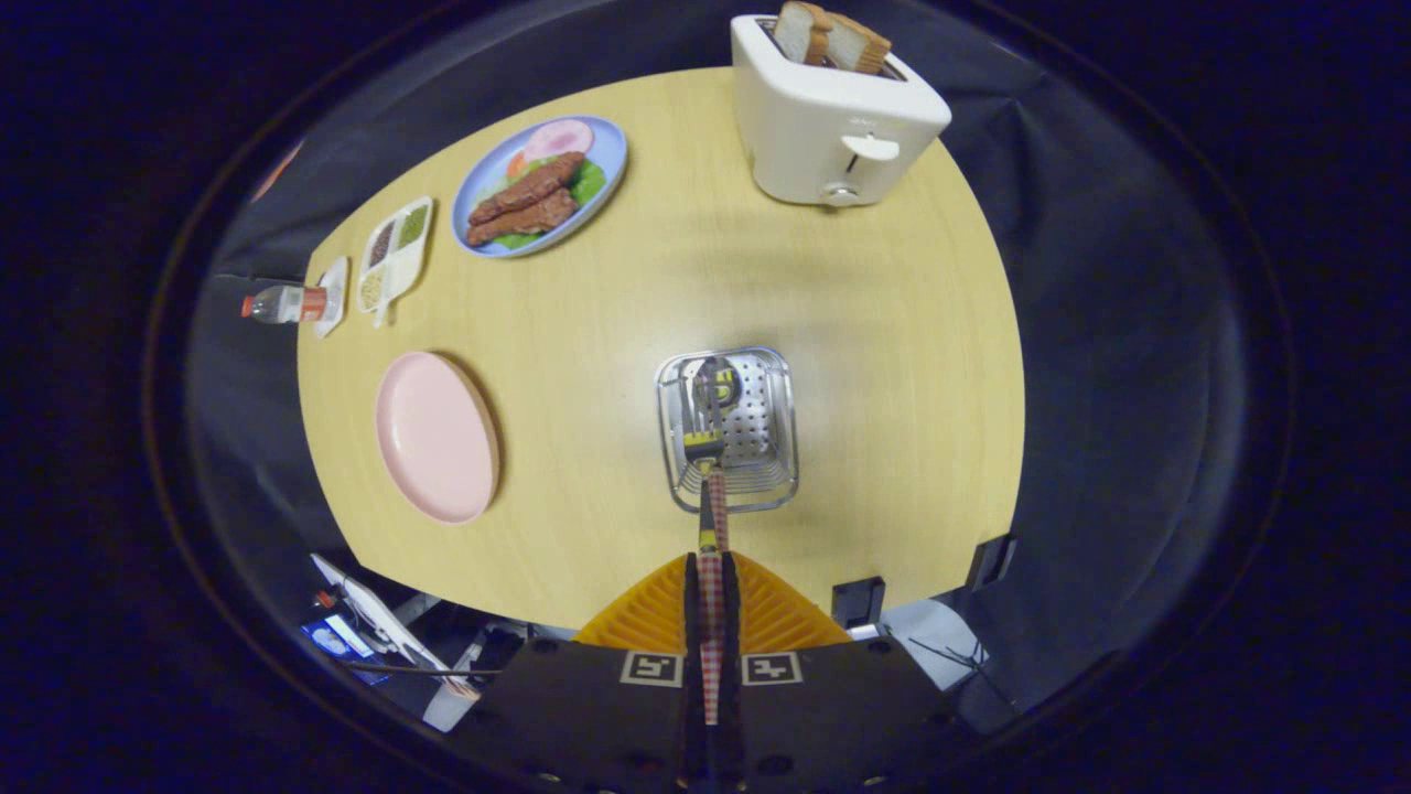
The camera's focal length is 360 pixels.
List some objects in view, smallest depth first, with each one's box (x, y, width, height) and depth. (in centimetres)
1. cooked meat: [470, 152, 114, 73]; 23.2 cm
2. cooked meat: [467, 186, 111, 61]; 24.2 cm
3. green lettuce leaf: [484, 155, 122, 95]; 25.9 cm
4. pink plate: [376, 352, 123, 172]; 30.2 cm

